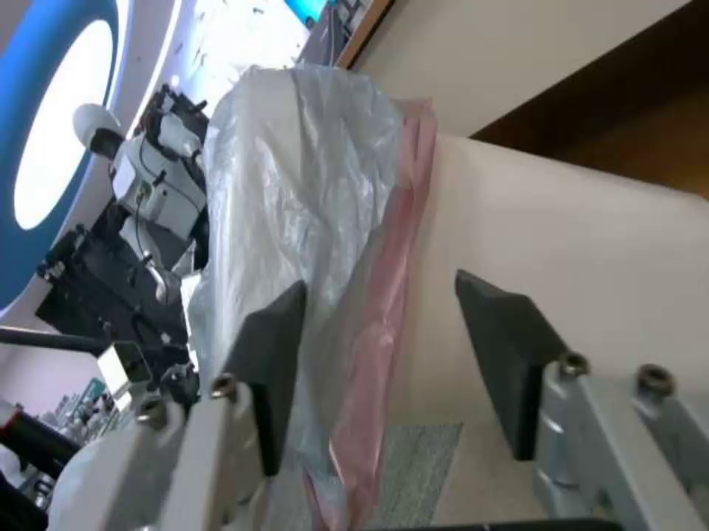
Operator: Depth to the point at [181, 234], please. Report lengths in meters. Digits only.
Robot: 1.655
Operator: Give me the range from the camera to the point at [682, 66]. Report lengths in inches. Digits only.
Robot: 19.7
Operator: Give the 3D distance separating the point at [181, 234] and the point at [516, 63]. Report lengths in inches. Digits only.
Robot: 63.7
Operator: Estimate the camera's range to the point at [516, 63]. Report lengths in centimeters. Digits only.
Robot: 36.4
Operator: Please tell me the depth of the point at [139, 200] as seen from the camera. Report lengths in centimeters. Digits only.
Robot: 156.8
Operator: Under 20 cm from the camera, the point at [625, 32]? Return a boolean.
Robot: false
